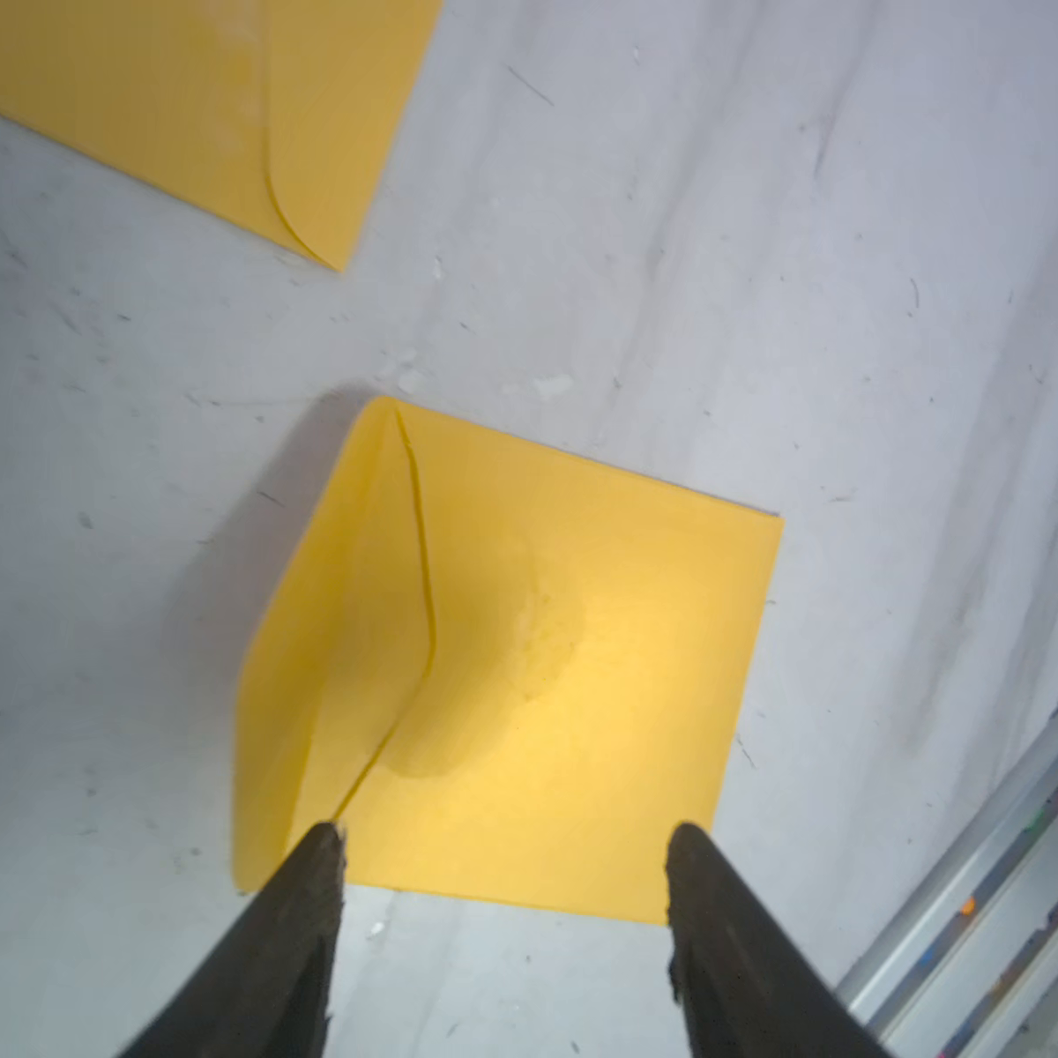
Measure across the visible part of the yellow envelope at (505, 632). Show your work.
Physical size: about 11.0 cm
Edges: (440, 894), (551, 449)
Size in the image = sqrt((551 - 440)^2 + (894 - 449)^2) = 459 px
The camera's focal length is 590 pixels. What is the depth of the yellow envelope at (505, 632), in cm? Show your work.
Depth = focal length * physical size / size in the image = 590 * 11.0 / 459 = 14.1 cm
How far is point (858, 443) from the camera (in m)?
0.171
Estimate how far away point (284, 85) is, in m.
0.133
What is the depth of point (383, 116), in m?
0.138
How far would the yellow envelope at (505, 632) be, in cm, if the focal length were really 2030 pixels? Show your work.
Depth = focal length * physical size / size in the image = 2030 * 11.0 / 459 = 48.6 cm
